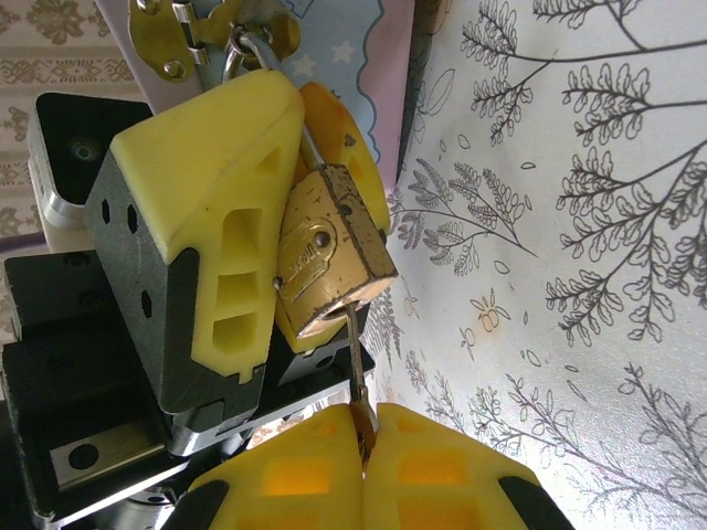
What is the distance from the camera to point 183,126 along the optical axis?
8.4 centimetres

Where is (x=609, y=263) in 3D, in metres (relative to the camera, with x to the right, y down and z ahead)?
(0.045, 0.000, 0.077)

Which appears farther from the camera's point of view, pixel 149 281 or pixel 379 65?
pixel 379 65

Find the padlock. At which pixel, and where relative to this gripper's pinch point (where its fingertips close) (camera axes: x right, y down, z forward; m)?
[331, 258], offset (-0.006, -0.037, -0.010)

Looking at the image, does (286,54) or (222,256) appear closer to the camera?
(222,256)

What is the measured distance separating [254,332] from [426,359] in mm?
91

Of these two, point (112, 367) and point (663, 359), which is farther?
point (112, 367)

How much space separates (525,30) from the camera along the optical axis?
90 mm

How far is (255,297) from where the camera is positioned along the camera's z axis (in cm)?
9.3

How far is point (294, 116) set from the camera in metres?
0.08

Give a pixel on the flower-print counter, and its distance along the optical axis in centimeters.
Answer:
[574,276], 8.6 centimeters

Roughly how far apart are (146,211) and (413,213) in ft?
0.34

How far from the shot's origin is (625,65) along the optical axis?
68mm

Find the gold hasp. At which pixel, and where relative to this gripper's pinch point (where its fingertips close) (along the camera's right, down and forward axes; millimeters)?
(166,33), offset (-47, -91, 10)

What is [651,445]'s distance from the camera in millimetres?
73

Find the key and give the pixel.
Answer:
[359,382]

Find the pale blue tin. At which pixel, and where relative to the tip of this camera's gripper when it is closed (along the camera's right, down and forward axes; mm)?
[344, 44], offset (-5, -97, 27)

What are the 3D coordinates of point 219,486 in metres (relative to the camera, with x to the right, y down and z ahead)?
(-0.020, 0.032, 0.062)

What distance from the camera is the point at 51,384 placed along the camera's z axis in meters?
0.10

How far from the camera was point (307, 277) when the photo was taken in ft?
0.29

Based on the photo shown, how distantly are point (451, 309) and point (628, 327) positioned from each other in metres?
0.07

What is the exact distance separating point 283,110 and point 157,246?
3.4cm
